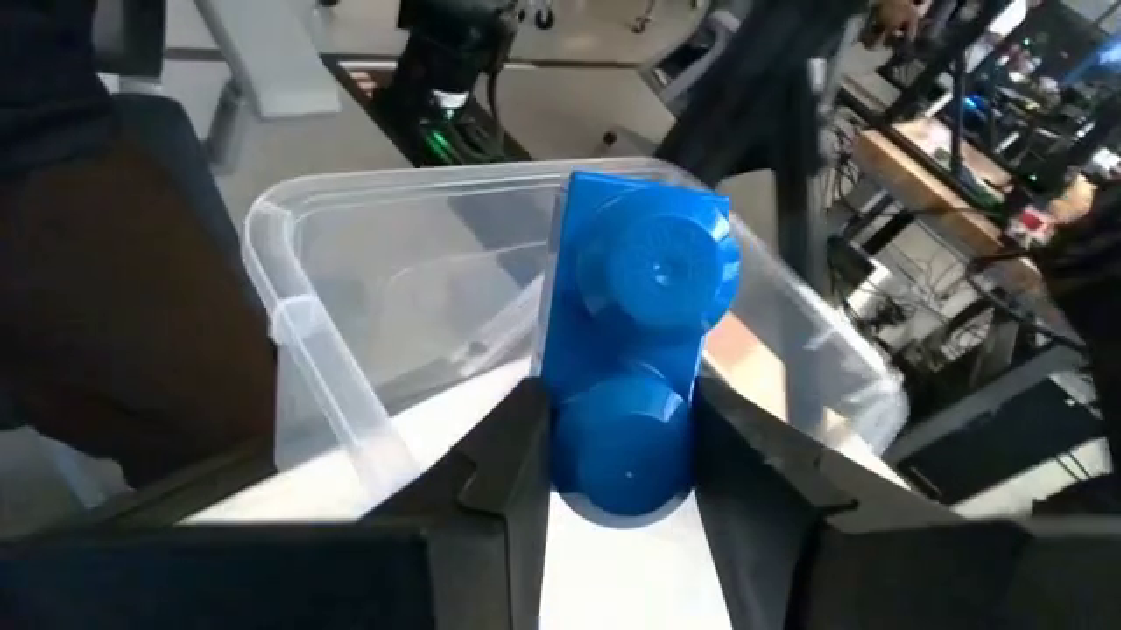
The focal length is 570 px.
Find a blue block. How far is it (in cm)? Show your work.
Position in the image: (640, 291)
Endpoints: (598, 521), (658, 184)
Size in pixels = sqrt((658 - 598)^2 + (521 - 184)^2) = 342 px
Physical size: about 5.9 cm
Distance = focal length * physical size / size in pixels = 570 * 5.9 / 342 = 9.8 cm
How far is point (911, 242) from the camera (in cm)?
243.4
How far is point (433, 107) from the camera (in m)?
0.497
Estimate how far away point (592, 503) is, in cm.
9.6
